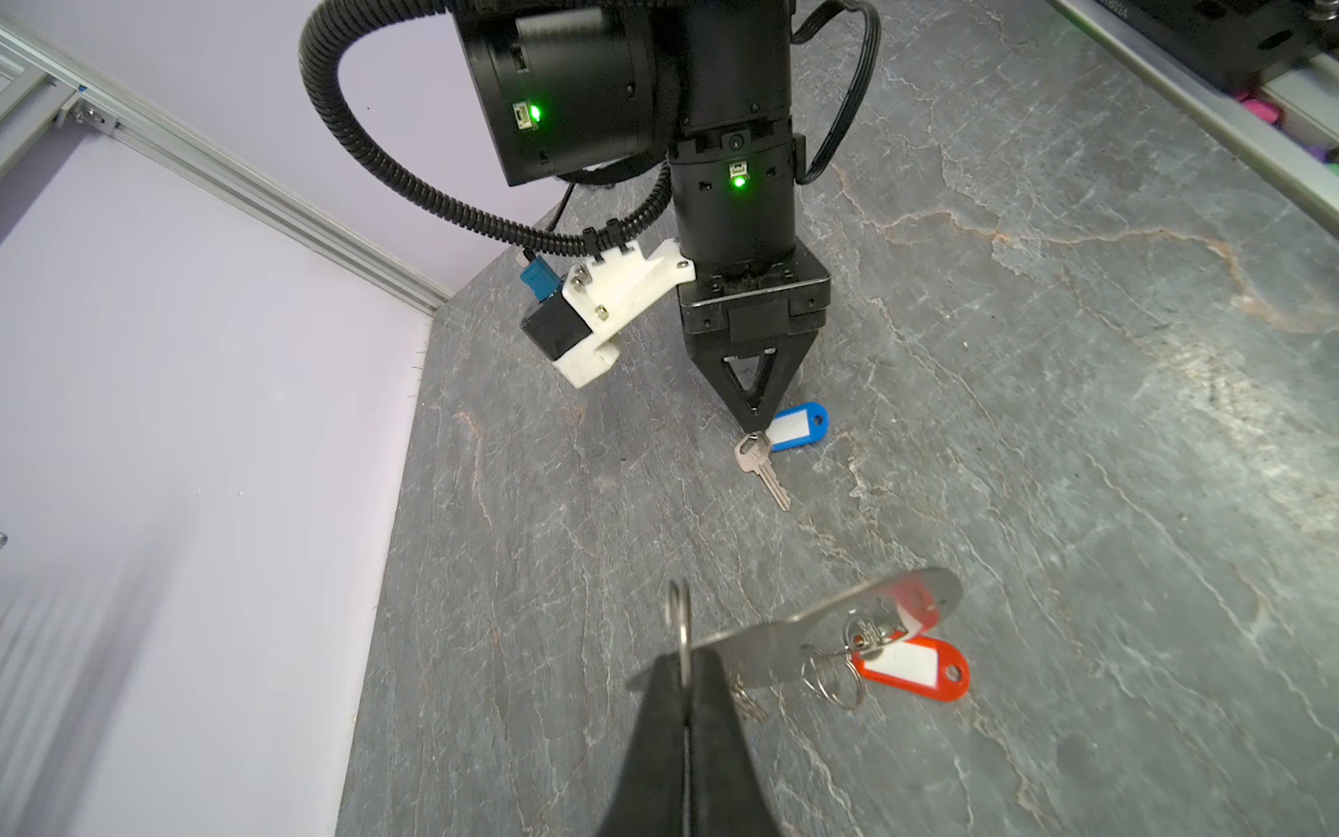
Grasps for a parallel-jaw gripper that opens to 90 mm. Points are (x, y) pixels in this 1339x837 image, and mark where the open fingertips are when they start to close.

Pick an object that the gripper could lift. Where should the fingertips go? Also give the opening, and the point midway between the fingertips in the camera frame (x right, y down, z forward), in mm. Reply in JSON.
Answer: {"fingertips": [[849, 551], [932, 688]], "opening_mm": 62, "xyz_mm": [97, 87, 217]}

